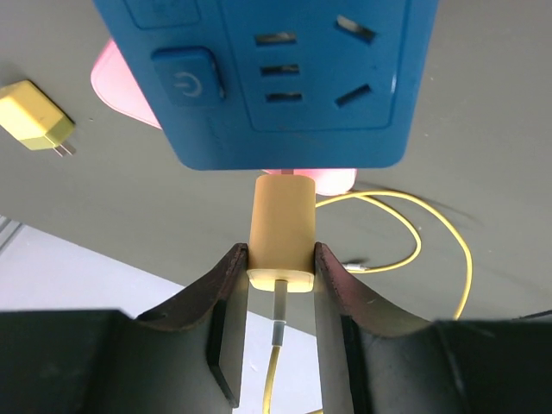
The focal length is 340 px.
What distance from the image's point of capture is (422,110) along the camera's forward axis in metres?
0.164

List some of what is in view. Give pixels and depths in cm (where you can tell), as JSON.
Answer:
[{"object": "blue socket block", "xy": [266, 73], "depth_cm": 6.2}, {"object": "tan plug", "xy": [281, 226], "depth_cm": 13.4}, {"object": "yellow cable", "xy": [405, 221]}]

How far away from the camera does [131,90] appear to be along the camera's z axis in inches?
5.78

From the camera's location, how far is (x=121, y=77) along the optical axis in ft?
0.464

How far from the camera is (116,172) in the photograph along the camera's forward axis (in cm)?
31.8

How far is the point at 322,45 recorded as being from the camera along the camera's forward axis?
0.056 meters

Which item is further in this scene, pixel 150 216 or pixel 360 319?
pixel 150 216

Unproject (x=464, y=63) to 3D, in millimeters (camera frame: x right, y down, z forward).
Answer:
(77, -60, 139)

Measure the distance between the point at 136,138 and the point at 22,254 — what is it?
1.695 feet

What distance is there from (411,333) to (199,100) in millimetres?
56

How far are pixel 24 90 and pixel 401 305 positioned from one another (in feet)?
1.288

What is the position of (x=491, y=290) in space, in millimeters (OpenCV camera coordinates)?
(180, 70, 284)

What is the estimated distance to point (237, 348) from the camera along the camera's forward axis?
10.2 centimetres

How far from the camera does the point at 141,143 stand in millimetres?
263

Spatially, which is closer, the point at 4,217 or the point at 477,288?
the point at 477,288

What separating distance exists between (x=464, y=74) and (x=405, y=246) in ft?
0.506

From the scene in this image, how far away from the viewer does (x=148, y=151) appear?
270 mm

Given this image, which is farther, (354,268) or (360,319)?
(354,268)
